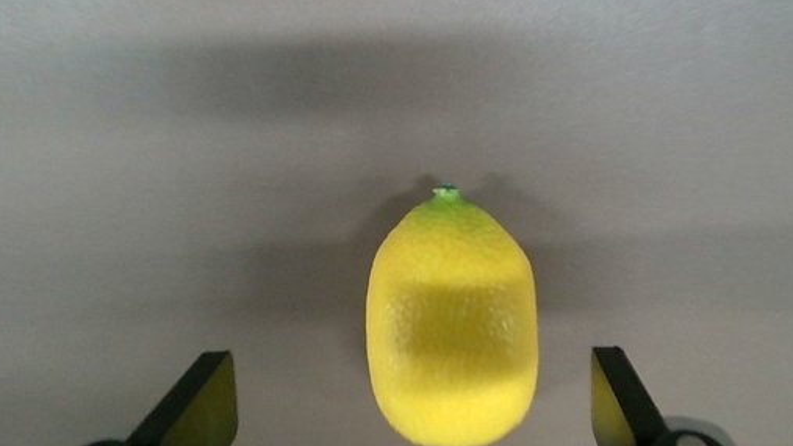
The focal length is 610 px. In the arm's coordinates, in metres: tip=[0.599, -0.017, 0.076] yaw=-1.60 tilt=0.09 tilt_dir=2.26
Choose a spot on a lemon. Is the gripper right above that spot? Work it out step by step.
Lemon: pixel (451, 321)
Spot straight below the gripper: (423, 316)
Error right in the picture ~ 0.008 m
Error up in the picture ~ -0.002 m
Picture right, in the arm's axes = (cos(yaw), sin(yaw)) = (cos(-1.60), sin(-1.60)) = (-0.029, -1.000)
Picture up, in the arm's axes = (-sin(yaw), cos(yaw)) = (1.000, -0.029)
Move = error right * picture right + error up * picture up = 0.008 * (-0.029, -1.000) + (-0.002) * (1.000, -0.029) = (-0.002, -0.008) m
New position = tip + move = (0.599, -0.017) + (-0.002, -0.008) = (0.597, -0.025) m
Length of the move = sqrt((-0.002)**2 + (-0.008)**2) = 0.008 m
Lined up (within 0.02 m)? 0.008 < 0.02, so yes
